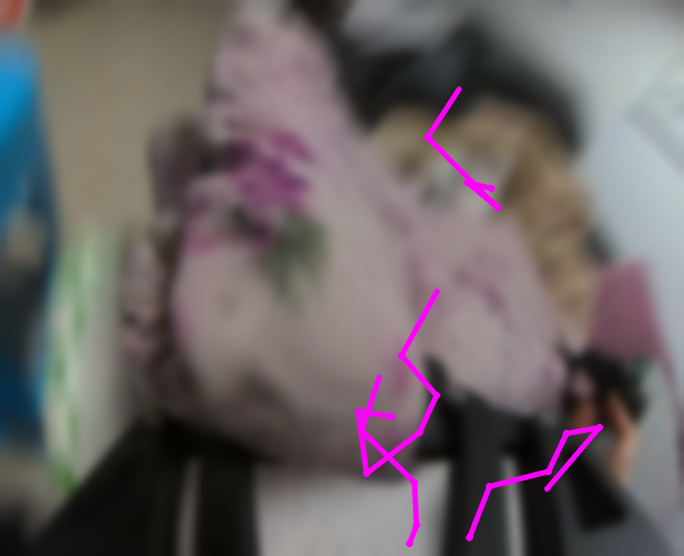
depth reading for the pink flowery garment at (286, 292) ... 0.066 m
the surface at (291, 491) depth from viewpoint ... 0.229 m
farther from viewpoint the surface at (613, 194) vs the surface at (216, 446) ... The surface at (613, 194)
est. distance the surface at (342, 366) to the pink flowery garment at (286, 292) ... 0.020 m
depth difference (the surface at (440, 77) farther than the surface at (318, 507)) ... 0.489 m
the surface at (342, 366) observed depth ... 0.064 m
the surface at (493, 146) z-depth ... 0.700 m
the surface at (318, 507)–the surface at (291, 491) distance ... 0.029 m
